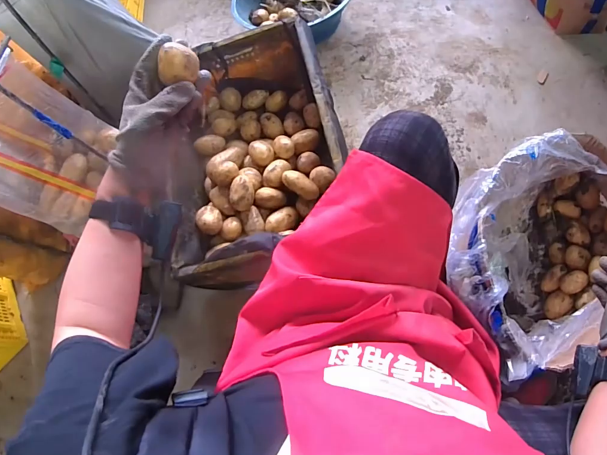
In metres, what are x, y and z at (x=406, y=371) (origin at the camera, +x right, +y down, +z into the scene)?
(0.121, 0.170, 0.397)

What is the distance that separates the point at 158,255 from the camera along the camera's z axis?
401 mm

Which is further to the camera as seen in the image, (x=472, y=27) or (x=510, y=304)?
(x=472, y=27)

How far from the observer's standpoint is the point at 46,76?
870 mm

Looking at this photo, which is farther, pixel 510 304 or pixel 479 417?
pixel 510 304

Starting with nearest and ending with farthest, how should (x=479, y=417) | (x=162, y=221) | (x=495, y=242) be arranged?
(x=479, y=417), (x=162, y=221), (x=495, y=242)

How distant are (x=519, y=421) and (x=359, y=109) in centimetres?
87.1

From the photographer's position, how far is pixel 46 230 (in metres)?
1.003

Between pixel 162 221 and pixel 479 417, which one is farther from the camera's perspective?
pixel 162 221

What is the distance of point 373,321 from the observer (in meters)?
0.427

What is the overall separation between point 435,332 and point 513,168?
0.371 meters

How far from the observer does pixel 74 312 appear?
32.9cm

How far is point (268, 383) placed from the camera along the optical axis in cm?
31.2

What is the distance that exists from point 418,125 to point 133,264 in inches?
15.57

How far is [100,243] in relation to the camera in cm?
35.3

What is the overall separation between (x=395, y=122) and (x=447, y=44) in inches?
30.54

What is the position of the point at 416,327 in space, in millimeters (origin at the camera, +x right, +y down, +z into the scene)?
(142, 127, 437)

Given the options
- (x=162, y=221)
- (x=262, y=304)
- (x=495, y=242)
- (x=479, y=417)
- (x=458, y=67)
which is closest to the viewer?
(x=479, y=417)

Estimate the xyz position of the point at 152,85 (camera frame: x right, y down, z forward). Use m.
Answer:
(-0.179, -0.165, 0.385)

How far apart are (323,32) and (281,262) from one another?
2.605 feet

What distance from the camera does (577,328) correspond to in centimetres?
53.8

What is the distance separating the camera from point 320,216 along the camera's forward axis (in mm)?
511

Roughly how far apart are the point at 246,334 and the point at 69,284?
0.260 m
